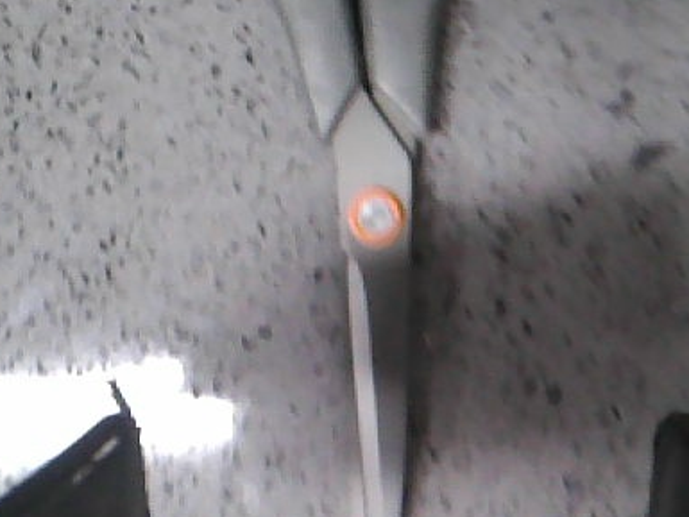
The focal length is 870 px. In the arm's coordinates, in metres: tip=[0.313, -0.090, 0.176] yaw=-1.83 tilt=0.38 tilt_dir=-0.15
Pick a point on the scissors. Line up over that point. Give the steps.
Scissors: pixel (364, 36)
Going straight down, the gripper lands at: (424, 394)
Gap right in the picture ≈ -0.009 m
Gap up in the picture ≈ 0.073 m
Picture right, in the arm's axes = (cos(yaw), sin(yaw)) = (cos(-1.83), sin(-1.83)) = (-0.256, -0.967)
Picture up, in the arm's axes = (-sin(yaw), cos(yaw)) = (0.967, -0.256)
Move = gap right × picture right + gap up × picture up = -0.009 × (-0.256, -0.967) + 0.073 × (0.967, -0.256) = (0.073, -0.010) m
New position = tip + move = (0.313, -0.090) + (0.073, -0.010) = (0.386, -0.100) m
Distance to move = √(0.073² + (-0.010)²) = 0.074 m
Lined up before moving (within 0.02 m)? 0.074 ≥ 0.02, so no
